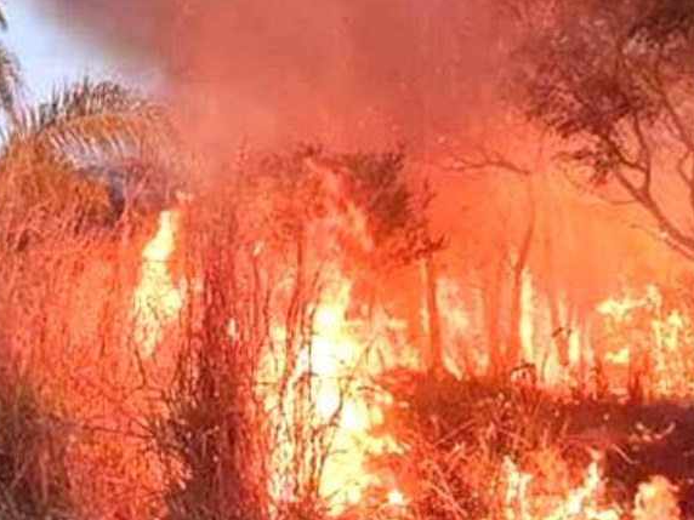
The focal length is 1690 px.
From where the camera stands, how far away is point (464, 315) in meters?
18.7

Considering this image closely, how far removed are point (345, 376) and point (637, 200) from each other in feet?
36.7

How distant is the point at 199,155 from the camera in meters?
10.4

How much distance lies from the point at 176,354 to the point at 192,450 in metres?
0.49

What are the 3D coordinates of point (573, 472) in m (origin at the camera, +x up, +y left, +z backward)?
(-1.06, -1.13, -8.49)

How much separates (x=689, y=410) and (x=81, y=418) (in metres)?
5.34

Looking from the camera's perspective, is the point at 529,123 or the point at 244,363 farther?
the point at 529,123

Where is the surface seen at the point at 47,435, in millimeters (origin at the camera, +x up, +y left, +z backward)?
(-919, 1561, -8731)

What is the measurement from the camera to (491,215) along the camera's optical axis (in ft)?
72.9

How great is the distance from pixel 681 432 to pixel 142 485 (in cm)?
449

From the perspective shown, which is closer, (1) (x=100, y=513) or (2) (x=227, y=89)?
(1) (x=100, y=513)

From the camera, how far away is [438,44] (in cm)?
2004

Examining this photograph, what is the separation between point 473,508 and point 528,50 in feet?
35.7

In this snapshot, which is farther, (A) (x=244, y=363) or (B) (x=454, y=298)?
(B) (x=454, y=298)

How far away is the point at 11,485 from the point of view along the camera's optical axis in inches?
341

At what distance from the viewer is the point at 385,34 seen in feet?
68.1

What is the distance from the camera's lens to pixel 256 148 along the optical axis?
1365 cm

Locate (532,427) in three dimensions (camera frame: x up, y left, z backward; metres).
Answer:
(-0.83, -0.92, -8.44)

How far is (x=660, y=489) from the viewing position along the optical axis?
28.1ft

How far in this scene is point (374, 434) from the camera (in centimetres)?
851

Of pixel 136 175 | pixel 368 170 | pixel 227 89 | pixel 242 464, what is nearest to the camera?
pixel 242 464

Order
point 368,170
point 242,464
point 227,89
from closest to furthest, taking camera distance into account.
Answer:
point 242,464 < point 368,170 < point 227,89

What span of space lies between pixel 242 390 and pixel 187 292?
0.59 meters
